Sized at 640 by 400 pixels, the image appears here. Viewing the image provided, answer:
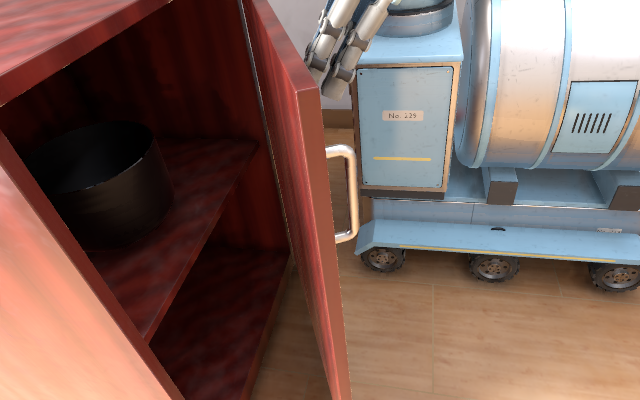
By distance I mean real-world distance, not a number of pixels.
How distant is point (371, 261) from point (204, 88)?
628 mm

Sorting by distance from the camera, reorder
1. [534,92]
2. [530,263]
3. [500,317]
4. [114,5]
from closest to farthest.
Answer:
[114,5], [534,92], [500,317], [530,263]

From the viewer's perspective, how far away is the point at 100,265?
68.5 centimetres

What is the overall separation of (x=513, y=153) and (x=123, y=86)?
876 mm

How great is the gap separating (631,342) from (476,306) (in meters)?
0.337

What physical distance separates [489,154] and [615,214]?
0.345 m

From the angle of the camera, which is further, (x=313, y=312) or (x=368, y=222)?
(x=368, y=222)

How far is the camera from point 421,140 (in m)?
0.916

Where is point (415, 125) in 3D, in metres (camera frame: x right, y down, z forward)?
(0.208, -0.162, 0.895)

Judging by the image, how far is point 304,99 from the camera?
0.300 metres

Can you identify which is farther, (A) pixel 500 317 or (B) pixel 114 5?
(A) pixel 500 317

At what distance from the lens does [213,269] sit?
1.161 m

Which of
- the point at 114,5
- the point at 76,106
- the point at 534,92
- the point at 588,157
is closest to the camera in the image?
the point at 114,5

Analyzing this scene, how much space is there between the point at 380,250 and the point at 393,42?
533mm

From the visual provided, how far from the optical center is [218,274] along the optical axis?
1.145 metres

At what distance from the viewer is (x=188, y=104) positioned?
0.921m

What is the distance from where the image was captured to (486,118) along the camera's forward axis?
0.830 metres

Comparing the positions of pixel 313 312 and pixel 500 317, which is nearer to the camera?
pixel 313 312

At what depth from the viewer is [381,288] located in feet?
3.700

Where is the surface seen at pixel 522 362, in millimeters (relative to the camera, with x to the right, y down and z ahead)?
(459, 369, 933)

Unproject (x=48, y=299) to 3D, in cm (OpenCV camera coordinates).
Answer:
(-31.7, 11.6, 48.0)

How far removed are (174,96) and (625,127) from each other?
0.922m

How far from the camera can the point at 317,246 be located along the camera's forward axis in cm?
40.3
